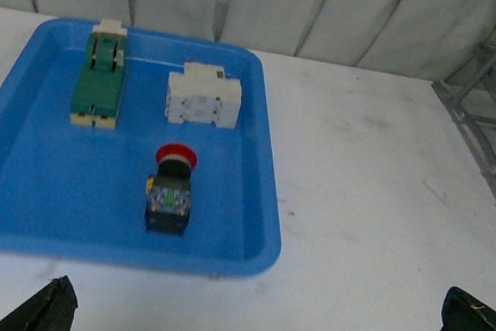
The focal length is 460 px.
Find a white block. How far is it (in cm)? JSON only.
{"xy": [204, 98], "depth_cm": 46.2}
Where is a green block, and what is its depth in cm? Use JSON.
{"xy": [99, 79], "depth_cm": 45.9}
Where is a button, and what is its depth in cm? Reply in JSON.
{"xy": [171, 189], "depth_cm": 37.4}
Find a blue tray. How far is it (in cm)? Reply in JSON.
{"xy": [6, 191], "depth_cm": 38.2}
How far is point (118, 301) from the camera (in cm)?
33.3
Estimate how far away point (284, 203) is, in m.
0.433
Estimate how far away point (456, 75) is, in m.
0.633
